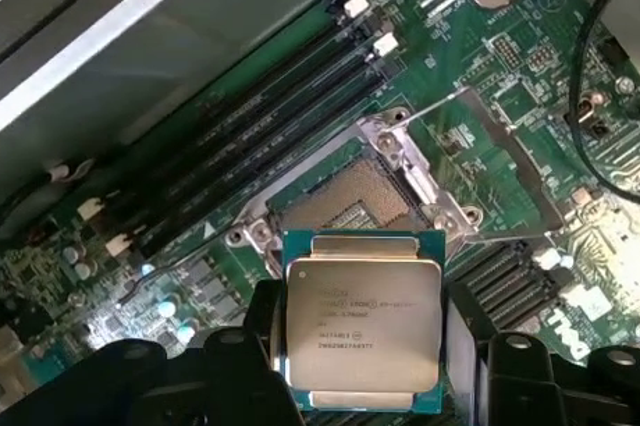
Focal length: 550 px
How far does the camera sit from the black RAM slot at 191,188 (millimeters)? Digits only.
258

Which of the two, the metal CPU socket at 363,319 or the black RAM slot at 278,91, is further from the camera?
black RAM slot

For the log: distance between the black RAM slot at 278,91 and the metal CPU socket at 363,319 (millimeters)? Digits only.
136

